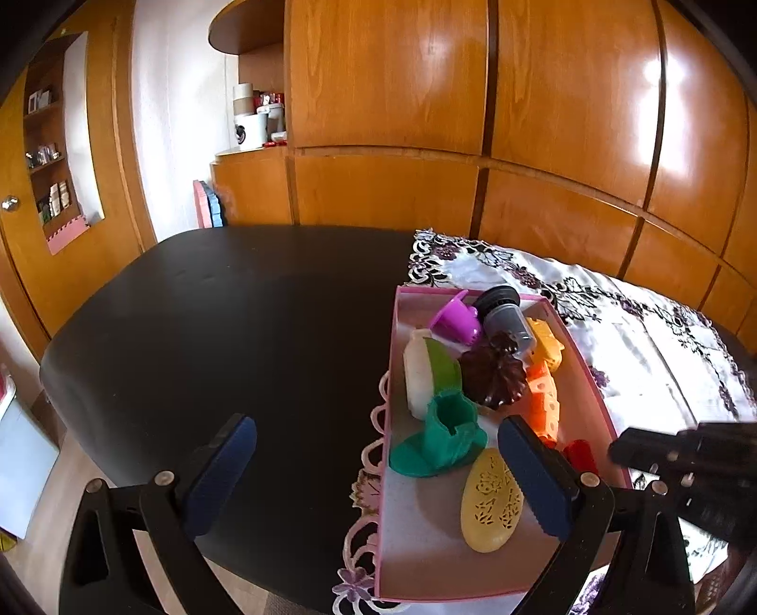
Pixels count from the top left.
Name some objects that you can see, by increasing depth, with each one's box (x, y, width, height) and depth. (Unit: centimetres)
- pink shallow box: [376, 287, 255, 315], 14.3 cm
- yellow oval soap: [460, 448, 63, 105], 14.6 cm
- green toy boot: [389, 389, 98, 88], 15.8 cm
- red plastic object: [562, 439, 37, 37], 16.8 cm
- orange plastic toy: [525, 360, 35, 88], 19.7 cm
- brown flower-shaped object: [459, 332, 68, 78], 21.3 cm
- yellow plastic toy: [527, 318, 37, 54], 24.7 cm
- purple cup: [428, 290, 53, 56], 28.1 cm
- white paper cup: [235, 113, 33, 38], 54.6 cm

